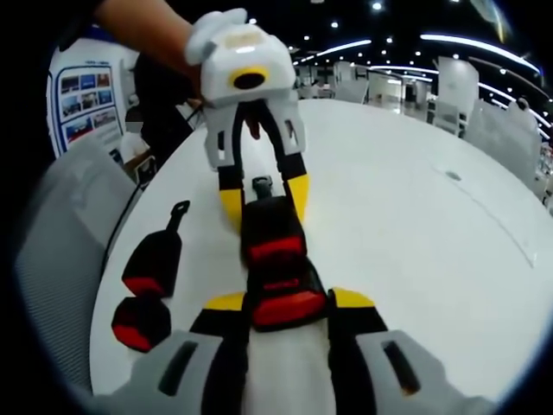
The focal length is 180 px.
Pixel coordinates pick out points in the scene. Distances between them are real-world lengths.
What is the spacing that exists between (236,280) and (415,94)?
6291 millimetres

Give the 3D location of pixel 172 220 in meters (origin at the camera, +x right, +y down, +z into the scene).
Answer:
(-0.146, 0.010, 0.211)

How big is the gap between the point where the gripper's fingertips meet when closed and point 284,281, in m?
0.026

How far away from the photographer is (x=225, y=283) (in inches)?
5.54

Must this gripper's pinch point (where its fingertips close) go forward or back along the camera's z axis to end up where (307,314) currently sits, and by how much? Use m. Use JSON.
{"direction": "back", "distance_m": 0.029}

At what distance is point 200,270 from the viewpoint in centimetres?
15.3

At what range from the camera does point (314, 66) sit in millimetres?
4334

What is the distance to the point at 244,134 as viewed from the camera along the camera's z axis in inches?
20.24

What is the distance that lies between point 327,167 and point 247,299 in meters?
0.243

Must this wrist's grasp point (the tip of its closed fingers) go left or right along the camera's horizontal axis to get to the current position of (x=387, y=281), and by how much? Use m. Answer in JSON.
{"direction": "right", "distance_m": 0.081}

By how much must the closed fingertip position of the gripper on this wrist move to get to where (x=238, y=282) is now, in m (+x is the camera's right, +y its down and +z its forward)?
(-0.040, -0.005, 0.016)

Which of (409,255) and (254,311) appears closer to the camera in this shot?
(254,311)

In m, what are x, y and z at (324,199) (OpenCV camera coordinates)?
(0.050, -0.017, 0.219)

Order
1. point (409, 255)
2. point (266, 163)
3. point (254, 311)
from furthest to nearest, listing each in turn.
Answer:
point (266, 163) → point (409, 255) → point (254, 311)

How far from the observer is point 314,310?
0.097 meters

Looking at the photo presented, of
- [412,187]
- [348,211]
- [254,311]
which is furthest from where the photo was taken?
[412,187]

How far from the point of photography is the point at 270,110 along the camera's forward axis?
0.147m

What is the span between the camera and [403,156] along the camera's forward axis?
31.7 centimetres

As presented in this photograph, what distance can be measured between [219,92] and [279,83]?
4.4 cm

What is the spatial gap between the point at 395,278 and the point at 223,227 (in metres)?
0.178

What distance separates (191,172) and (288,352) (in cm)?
35.6

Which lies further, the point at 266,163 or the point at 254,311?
the point at 266,163

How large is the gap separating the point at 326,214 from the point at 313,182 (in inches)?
2.74

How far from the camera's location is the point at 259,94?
12.3cm

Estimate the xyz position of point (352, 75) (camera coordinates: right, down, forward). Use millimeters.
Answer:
(2164, -4272, 4202)

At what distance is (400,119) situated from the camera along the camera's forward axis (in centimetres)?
67.9

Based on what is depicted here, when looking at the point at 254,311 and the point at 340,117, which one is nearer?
the point at 254,311
